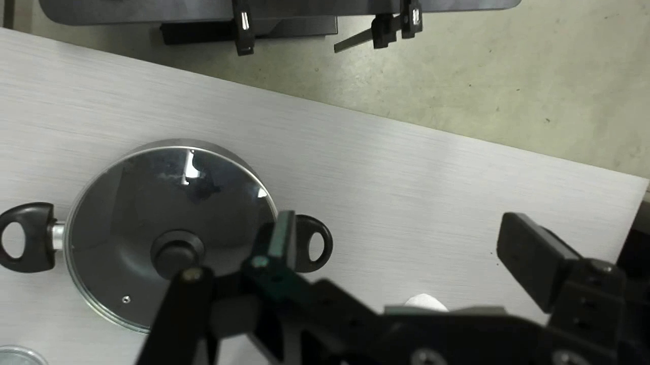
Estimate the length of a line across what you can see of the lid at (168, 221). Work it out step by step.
Physical size ≈ 24.1 cm
Edges: (75, 283), (249, 168)
Apparent size = √((249 - 75)² + (283 - 168)²) = 209 px
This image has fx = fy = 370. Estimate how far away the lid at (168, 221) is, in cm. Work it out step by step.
Distance = focal length × physical size / apparent size = 370 × 24.1 / 209 = 42.7 cm
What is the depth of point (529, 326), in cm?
9.3
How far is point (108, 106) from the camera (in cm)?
50.3
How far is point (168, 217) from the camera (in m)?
0.44
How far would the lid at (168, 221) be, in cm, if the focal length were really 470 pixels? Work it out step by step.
Distance = focal length × physical size / apparent size = 470 × 24.1 / 209 = 54.2 cm
